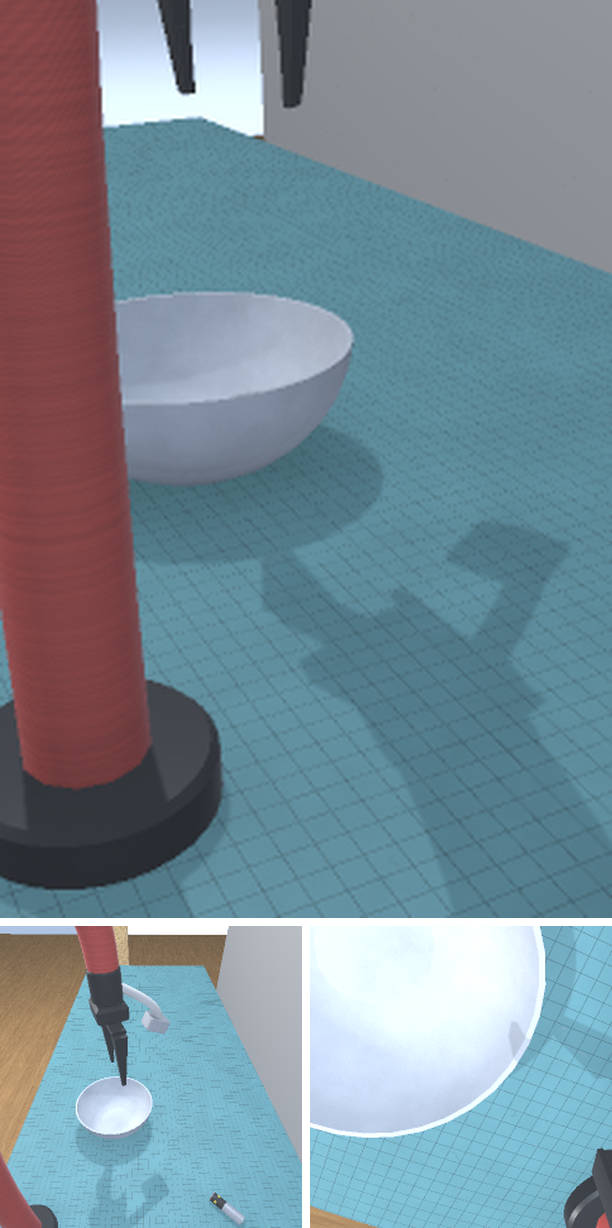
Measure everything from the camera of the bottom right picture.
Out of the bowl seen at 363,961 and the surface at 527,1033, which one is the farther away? The bowl seen at 363,961
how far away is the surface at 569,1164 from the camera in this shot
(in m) Roughly 0.356 m
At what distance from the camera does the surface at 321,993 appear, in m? Roughly 0.277 m
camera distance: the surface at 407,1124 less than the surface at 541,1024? Yes
